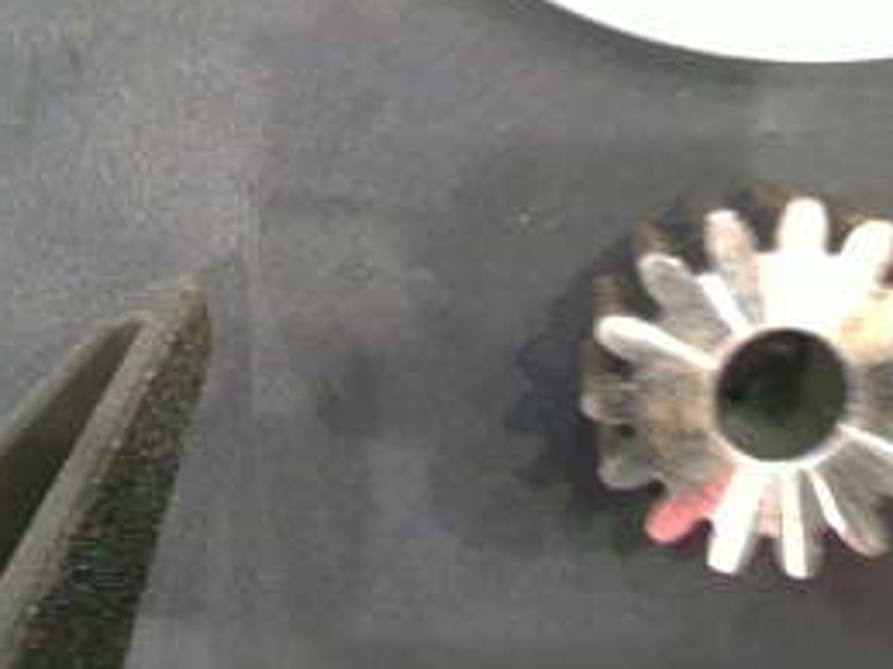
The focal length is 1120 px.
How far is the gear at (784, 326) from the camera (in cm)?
12.3
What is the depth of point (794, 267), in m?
0.116
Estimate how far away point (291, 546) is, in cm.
15.2
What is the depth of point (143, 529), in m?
0.107
